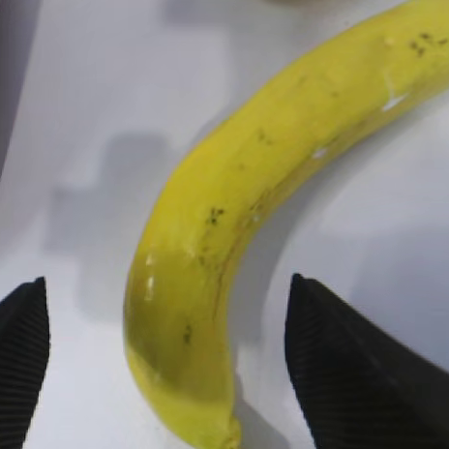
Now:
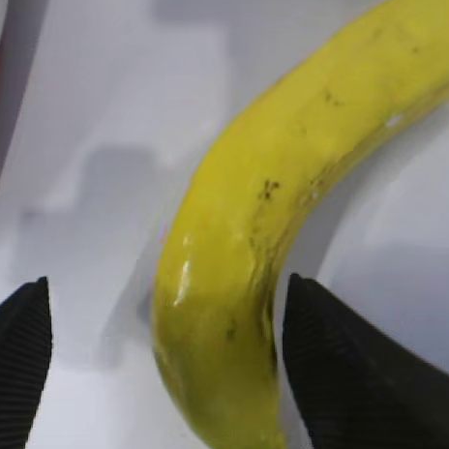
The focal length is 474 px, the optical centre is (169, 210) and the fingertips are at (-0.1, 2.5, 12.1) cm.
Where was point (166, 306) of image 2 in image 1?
[133, 316]
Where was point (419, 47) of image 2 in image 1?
[338, 92]
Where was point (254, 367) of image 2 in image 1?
[210, 365]
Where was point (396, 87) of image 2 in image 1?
[318, 126]
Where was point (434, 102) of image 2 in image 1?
[360, 133]
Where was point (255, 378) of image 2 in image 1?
[211, 375]
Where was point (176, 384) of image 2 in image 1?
[144, 382]
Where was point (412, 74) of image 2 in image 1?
[332, 115]
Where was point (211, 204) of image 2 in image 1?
[168, 229]
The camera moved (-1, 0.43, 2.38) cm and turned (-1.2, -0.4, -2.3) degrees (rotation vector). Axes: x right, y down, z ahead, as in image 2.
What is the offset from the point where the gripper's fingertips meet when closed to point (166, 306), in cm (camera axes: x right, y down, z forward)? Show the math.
In image 1: (133, 316)
Lens distortion: small
Without the rotation = (133, 316) rotated by (1.2, 0.4, 2.3) degrees = (132, 304)
Disparity in x = 132 − 166 = -34 px
Pixels from centre = 132 − 169 = -37 px
Depth = (focal length × move right − pixels from centre × move ahead) / disparity = (474 × (-1) − (-37) × 2.38) / (-34) = (-474 − (-88.06)) / (-34) = -385.94 / (-34) = 11.4 cm
Right of the camera = (x − centre x) × depth / focal length = (166 − 169) × 11.4 / 474 = -0.1 cm
Down from the camera = (y − centre y) × depth / focal length = (306 − 210) × 11.4 / 474 = 2.3 cm
Offset = (right, down, depth) − fingertips = (-0.1, 2.3, 11.4) − (-0.1, 2.5, 12.1) = (0.0, -0.2, -0.7) cm
If I closed now, would that point be between the fingertips? yes
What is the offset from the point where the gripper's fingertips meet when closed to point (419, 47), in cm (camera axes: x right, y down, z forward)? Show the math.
In image 1: (338, 92)
Lens distortion: small
Without the rotation = (338, 92) rotated by (1.2, 0.4, 2.3) degrees = (347, 88)
Disparity in x = 347 − 419 = -72 px
Pixels from centre = 347 − 169 = 178 px
Depth = (focal length × move right − pixels from centre × move ahead) / disparity = (474 × (-1) − 178 × 2.38) / (-72) = (-474 − 423.64) / (-72) = -897.64 / (-72) = 12.5 cm
Right of the camera = (x − centre x) × depth / focal length = (419 − 169) × 12.5 / 474 = 6.6 cm
Down from the camera = (y − centre y) × depth / focal length = (47 − 210) × 12.5 / 474 = -4.3 cm
Offset = (right, down, depth) − fingertips = (6.6, -4.3, 12.5) − (-0.1, 2.5, 12.1) = (6.7, -6.8, 0.4) cm
If I closed now, would that point be between the fingertips? no
